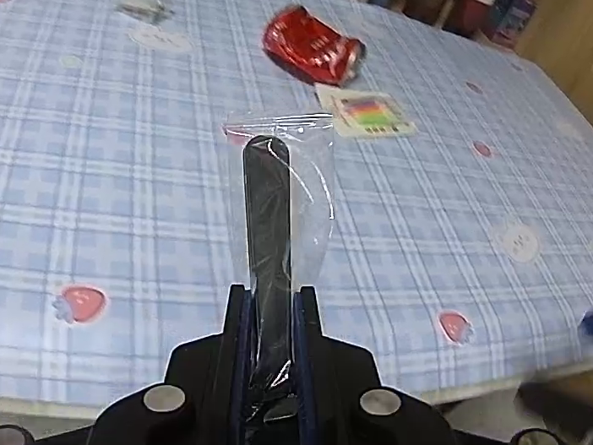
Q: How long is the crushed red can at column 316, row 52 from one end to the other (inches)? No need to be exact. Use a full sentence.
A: The estimate for the length of the crushed red can at column 316, row 52 is 4 in.
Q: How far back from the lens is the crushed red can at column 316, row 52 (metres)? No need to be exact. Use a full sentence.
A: The crushed red can at column 316, row 52 is at a depth of 0.52 m.
